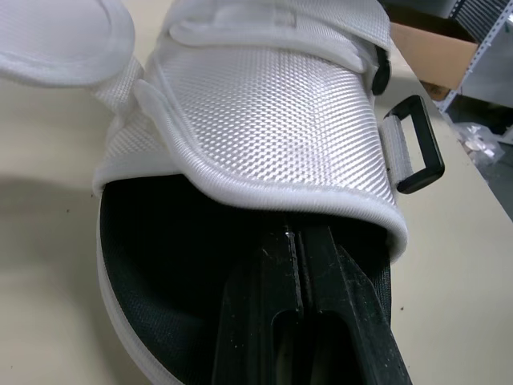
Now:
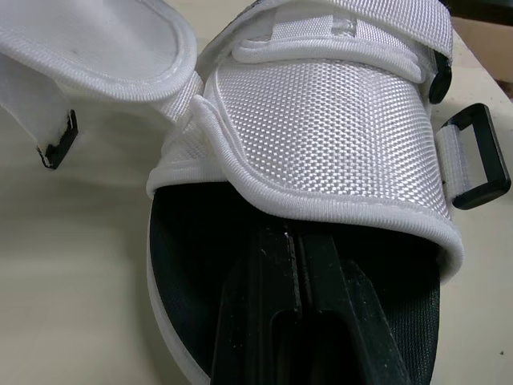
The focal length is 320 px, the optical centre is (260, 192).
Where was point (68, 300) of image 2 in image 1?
out of view
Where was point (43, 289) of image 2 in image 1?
out of view
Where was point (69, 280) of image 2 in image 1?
out of view
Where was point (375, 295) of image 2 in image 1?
on the gripper
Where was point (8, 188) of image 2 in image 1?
out of view
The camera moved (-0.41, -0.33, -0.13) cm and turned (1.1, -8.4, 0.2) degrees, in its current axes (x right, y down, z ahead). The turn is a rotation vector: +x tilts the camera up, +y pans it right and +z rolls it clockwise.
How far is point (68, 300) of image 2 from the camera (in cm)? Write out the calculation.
In image 1: out of view, so can't triangulate
Depth ~ 9.9 cm
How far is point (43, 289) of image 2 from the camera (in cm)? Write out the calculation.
In image 1: out of view, so can't triangulate
Depth ~ 10.1 cm
